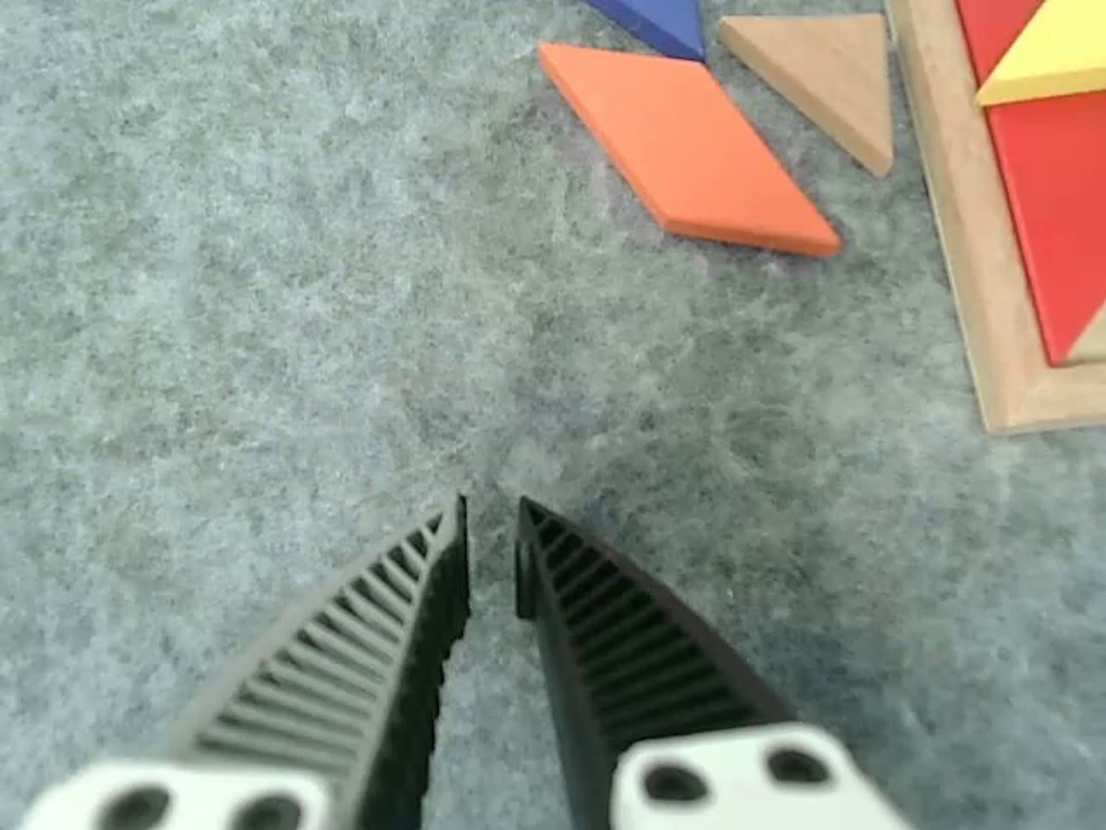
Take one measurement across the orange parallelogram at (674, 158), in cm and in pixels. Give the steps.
Actual span ~ 2.6 cm
Edges: (634, 191), (737, 109)
Span in pixels = sqrt((737 - 634)**2 + (191 - 109)**2) = 132 px
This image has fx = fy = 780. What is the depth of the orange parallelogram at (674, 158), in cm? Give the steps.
Depth = focal length * actual span / span in pixels = 780 * 2.6 / 132 = 15.4 cm
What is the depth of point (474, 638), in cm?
14.1
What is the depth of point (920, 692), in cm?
13.5
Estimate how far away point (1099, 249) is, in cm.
14.4
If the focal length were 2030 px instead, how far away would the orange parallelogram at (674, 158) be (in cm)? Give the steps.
Depth = focal length * actual span / span in pixels = 2030 * 2.6 / 132 = 40.0 cm
